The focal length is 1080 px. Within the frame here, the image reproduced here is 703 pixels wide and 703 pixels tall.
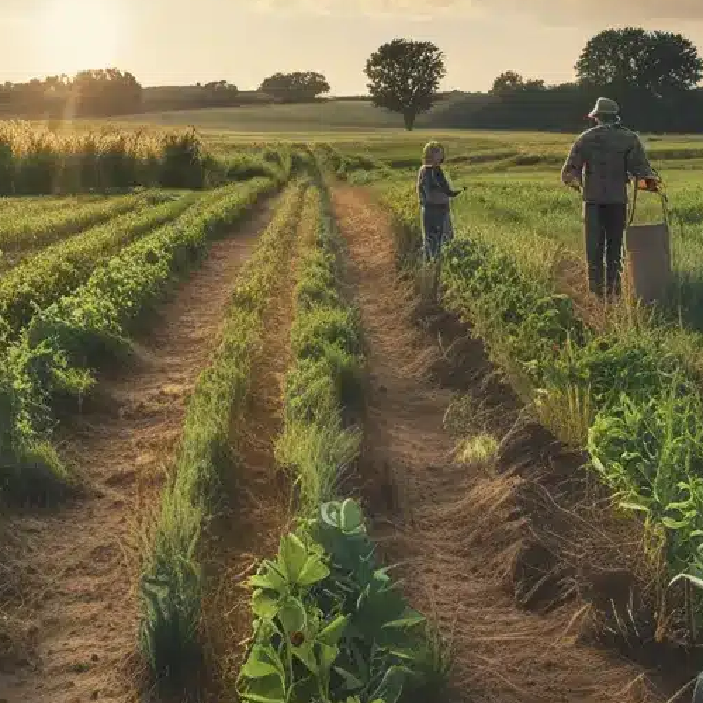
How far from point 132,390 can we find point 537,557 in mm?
5159

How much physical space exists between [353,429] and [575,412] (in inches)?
63.8

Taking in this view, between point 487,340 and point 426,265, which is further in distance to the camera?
point 426,265

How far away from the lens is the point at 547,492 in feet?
21.4

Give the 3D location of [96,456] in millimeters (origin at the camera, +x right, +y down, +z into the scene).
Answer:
(-1916, 786, 7953)

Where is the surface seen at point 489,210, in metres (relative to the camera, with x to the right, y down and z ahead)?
(2.76, -2.82, 22.08)

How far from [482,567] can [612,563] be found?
2.38ft

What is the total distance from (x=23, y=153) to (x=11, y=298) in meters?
22.4

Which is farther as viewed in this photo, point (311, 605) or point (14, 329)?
point (14, 329)

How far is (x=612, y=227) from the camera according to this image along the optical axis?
12.3 metres

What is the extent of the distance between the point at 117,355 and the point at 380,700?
26.4 feet

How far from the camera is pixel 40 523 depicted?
21.5 ft

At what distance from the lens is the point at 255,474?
7.14m

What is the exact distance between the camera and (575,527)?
6094 mm

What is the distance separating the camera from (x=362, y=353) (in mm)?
10660

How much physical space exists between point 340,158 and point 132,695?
169ft

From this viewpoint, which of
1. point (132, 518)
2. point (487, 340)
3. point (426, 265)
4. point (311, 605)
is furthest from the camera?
point (426, 265)

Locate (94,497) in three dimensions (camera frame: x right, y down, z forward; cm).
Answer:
(-172, 97, 708)

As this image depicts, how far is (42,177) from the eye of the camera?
32630mm

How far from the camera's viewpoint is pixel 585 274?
13.9 metres

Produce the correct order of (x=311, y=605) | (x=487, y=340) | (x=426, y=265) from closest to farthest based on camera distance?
(x=311, y=605)
(x=487, y=340)
(x=426, y=265)

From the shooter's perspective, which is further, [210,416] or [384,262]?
[384,262]

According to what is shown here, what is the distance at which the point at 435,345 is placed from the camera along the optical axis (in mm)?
11343
